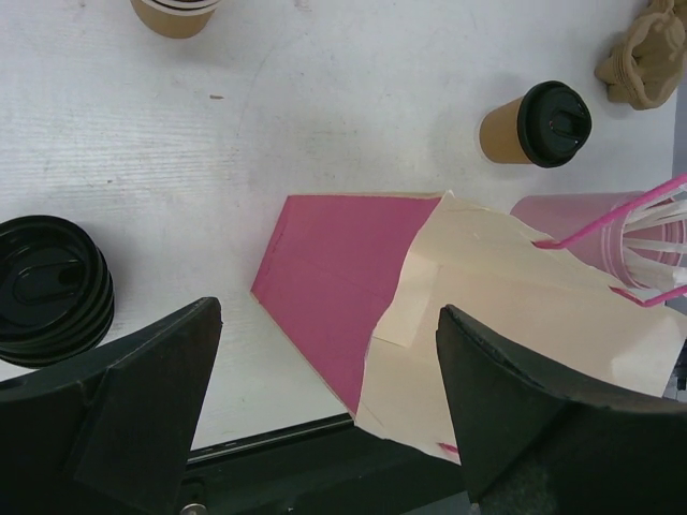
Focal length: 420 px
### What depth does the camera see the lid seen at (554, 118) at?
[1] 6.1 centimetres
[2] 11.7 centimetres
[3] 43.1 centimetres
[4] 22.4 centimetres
3

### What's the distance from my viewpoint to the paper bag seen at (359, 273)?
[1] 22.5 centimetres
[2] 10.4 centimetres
1

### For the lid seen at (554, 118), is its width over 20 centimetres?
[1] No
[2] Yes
1

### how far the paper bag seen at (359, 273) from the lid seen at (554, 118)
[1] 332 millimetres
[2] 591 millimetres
1

